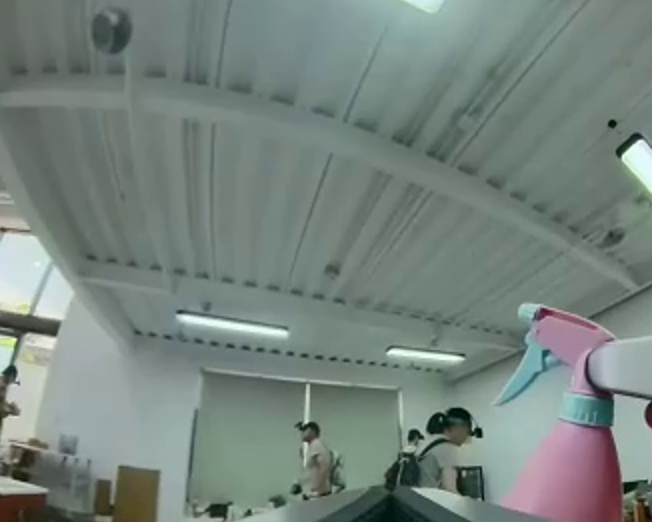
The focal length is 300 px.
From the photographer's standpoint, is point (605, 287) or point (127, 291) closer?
point (605, 287)

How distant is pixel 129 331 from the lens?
416.7 cm

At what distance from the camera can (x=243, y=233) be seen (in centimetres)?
262.9

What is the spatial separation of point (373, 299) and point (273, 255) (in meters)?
1.215

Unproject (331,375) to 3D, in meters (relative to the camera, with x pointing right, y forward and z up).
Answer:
(0.042, 4.917, -1.931)

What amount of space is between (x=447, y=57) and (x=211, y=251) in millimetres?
2355

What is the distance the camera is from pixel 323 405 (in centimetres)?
473.0

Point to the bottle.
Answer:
(571, 461)

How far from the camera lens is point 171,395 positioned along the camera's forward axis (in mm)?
4099

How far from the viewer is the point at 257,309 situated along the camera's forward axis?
327.5 centimetres

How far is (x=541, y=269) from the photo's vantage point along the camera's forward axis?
2.577 metres

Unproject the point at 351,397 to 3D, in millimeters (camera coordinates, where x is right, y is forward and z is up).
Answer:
(385, 4937, -2383)

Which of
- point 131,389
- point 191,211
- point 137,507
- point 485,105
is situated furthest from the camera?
point 131,389

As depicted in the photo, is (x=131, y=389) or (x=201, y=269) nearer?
(x=201, y=269)

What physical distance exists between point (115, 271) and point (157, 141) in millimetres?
1650

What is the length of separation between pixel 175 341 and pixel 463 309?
14.001 feet

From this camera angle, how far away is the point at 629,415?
2.005 meters

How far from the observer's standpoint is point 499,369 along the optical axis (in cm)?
409.9
